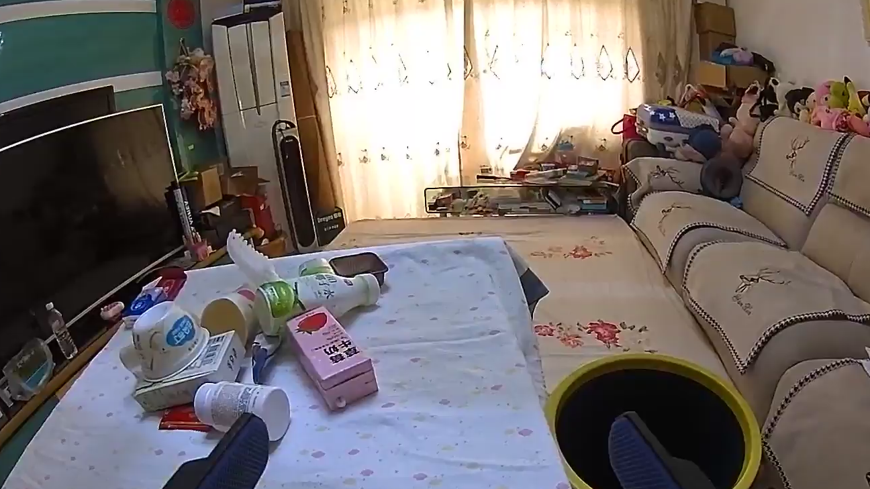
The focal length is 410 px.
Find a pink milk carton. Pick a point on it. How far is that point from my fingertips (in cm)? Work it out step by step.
Where the fingertips would meet: at (441, 416), depth: about 12.9 cm
Pink milk carton: at (342, 373), depth: about 34.7 cm
Forward = object depth - fingertip depth = 34.7 - 12.9 = 21.8 cm
Right of the fingertips: about -8.4 cm
Down from the fingertips: about 2.5 cm
Total distance = sqrt(forward^2 + right^2 + down^2) = sqrt(21.8^2 + (-8.4)^2 + 2.5^2) = 23.5 cm
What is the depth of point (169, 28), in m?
1.776
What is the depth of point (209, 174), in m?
2.002
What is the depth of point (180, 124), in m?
2.071
